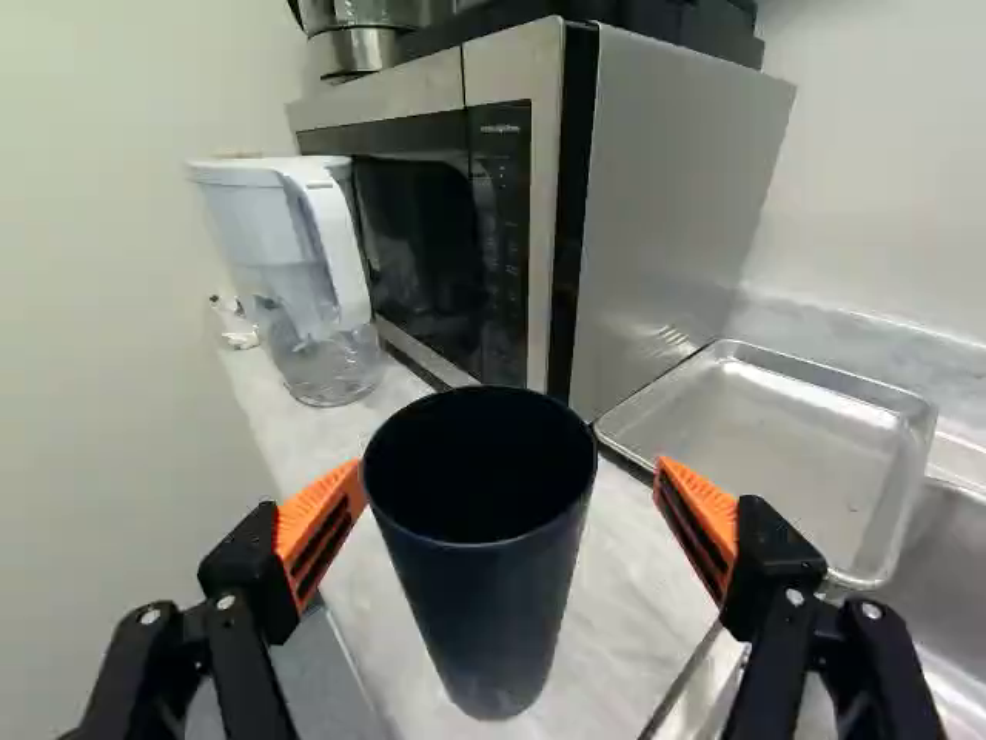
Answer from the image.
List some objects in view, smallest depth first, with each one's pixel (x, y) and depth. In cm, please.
black cup: [478, 497]; 20.5 cm
stainless steel microwave: [569, 211]; 23.3 cm
metal baking tray: [841, 455]; 36.4 cm
crumpled clear plastic: [228, 322]; 61.9 cm

